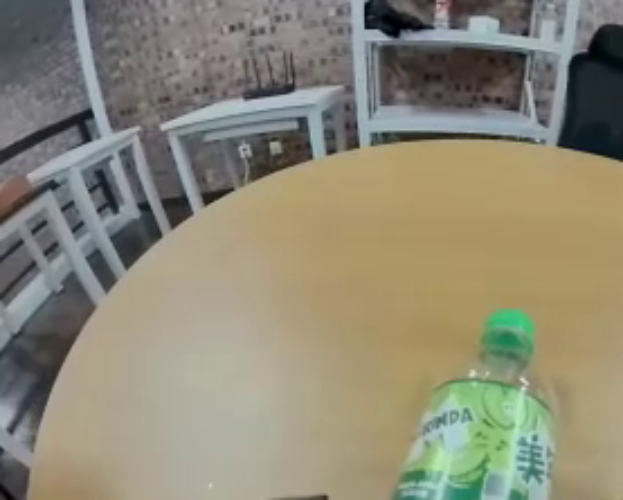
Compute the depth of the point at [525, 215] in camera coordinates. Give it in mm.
351 millimeters.
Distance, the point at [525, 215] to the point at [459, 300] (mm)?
195 millimeters.
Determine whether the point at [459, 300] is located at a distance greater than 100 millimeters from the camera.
Yes.
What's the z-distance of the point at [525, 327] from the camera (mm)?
149 millimeters.
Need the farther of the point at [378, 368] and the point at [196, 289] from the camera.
The point at [196, 289].
